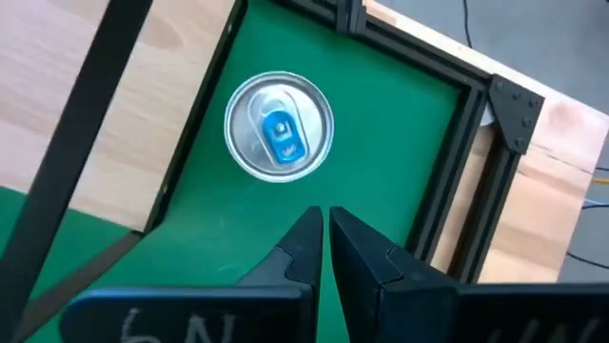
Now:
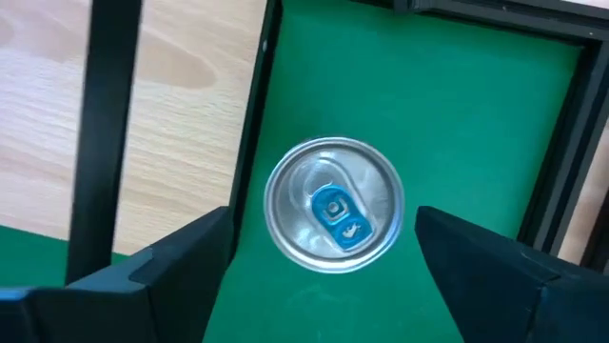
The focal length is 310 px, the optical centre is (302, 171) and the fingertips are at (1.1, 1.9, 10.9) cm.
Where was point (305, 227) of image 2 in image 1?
[254, 142]
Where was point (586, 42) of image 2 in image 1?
[462, 87]
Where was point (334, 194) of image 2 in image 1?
[283, 117]
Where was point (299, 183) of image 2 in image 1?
[257, 103]
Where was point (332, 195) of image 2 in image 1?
[281, 117]
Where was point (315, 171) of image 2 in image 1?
[271, 97]
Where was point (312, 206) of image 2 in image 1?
[263, 122]
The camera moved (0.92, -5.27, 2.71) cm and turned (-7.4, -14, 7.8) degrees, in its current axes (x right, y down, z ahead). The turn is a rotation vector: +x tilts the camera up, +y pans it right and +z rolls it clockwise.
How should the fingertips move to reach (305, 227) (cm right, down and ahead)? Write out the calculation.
Same point in image 1: (254, 142)
Lens distortion: small
Corrected for the turn = (254, 142) rotated by (7.4, 14, -7.8) degrees = (324, 103)
Parallax in y = 103 - 227 = -124 px
Pixels from centre = 103 - 171 = -68 px
Depth = (focal length * move down - pixels from centre * move ahead) / parallax = (310 * (-5.27) - (-68) * 2.71) / (-124) = (-1633.7 - (-184.28)) / (-124) = -1449.42 / (-124) = 11.7 cm
Right of the camera = (x - centre x) * depth / focal length = (305 - 302) * 11.7 / 310 = 0.1 cm
Down from the camera = (y - centre y) * depth / focal length = (227 - 171) * 11.7 / 310 = 2.1 cm
From the fingertips = (right, down, depth) - fingertips = (0.1, 2.1, 11.7) - (1.1, 1.9, 10.9) = (-1.0, 0.2, 0.8) cm
Would closing now pinch that exact spot? maybe
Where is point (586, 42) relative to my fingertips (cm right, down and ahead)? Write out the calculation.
Same point in image 1: (462, 87)
Lens distortion: small
Corrected for the turn = (462, 87) rotated by (7.4, 14, -7.8) degrees = (567, -11)
Parallax in y = -11 - 42 = -53 px
Pixels from centre = -11 - 171 = -182 px
Depth = (focal length * move down - pixels from centre * move ahead) / parallax = (310 * (-5.27) - (-182) * 2.71) / (-53) = (-1633.7 - (-493.22)) / (-53) = -1140.48 / (-53) = 21.5 cm
Right of the camera ~ 20.0 cm
Down from the camera ~ -9.1 cm
From the fingertips = (right, down, depth) - fingertips = (20.0, -9.1, 21.5) - (1.1, 1.9, 10.9) = (18.9, -11.0, 10.6) cm
Would closing now pinch that exact spot? no
